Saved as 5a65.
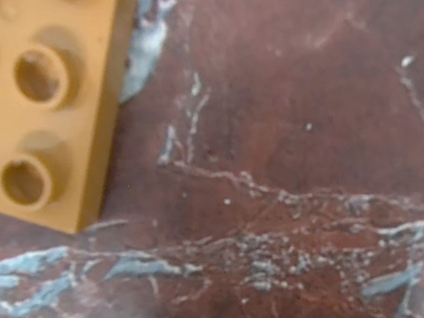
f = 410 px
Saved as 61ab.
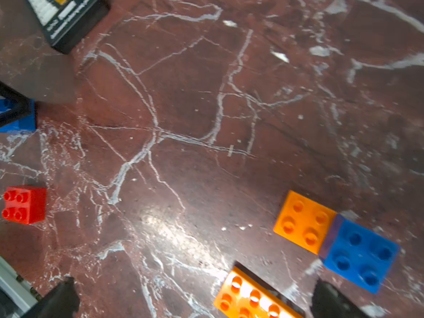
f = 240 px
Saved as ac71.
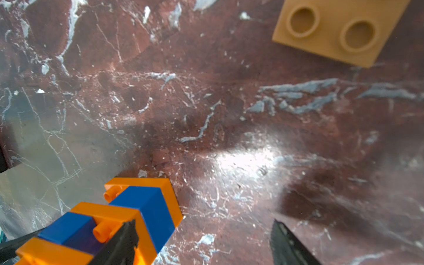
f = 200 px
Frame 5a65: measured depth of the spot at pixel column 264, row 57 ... 7.9 cm
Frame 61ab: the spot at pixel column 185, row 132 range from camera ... 21.2 cm
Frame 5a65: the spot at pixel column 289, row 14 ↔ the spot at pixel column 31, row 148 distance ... 5.0 cm
